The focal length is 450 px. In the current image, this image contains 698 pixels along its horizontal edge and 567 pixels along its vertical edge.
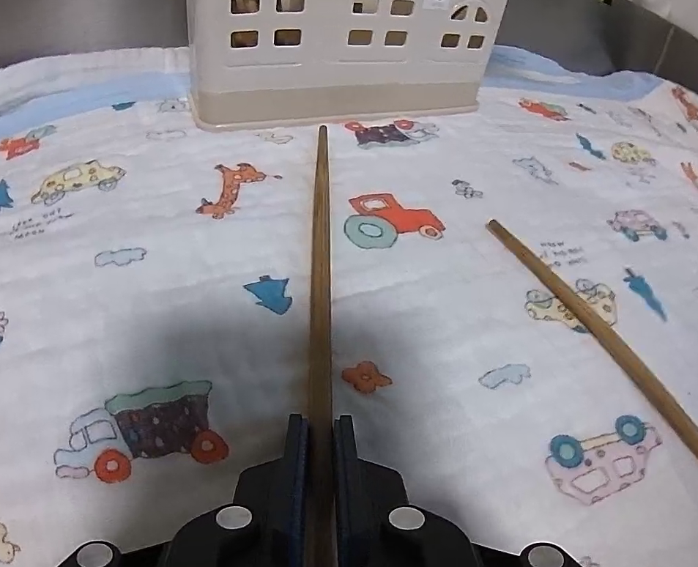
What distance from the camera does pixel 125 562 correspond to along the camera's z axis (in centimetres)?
6.2

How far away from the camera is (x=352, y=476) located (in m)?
0.089

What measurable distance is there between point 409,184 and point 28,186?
0.194 meters

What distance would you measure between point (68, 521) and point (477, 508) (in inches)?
4.66

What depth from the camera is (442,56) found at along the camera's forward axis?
0.813ft

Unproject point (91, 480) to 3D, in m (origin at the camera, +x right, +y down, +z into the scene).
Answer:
(-0.073, 0.055, 0.105)

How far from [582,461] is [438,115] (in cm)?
22.3

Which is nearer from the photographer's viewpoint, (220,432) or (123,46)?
(220,432)

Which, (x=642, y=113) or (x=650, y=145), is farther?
(x=642, y=113)

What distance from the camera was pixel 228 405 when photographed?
0.129 meters

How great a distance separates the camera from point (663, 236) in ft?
0.766

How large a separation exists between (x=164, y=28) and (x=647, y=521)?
0.387 metres

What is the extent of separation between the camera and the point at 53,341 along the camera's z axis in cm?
13.2

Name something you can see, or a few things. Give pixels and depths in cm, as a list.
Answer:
- holder (340, 9): 20.2 cm
- cloth (24, 251): 15.6 cm

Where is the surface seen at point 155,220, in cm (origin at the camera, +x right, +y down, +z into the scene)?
(-8.1, -2.7, 17.7)

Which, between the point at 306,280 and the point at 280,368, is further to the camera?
the point at 306,280

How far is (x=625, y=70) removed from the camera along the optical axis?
45.8 cm

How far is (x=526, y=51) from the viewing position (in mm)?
410
